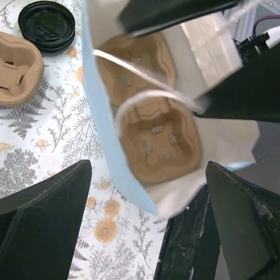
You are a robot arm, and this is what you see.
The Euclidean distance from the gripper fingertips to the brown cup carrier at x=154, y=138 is 22.2 centimetres.
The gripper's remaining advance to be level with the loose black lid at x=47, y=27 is 33.4 centimetres.
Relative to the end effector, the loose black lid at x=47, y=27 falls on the left.
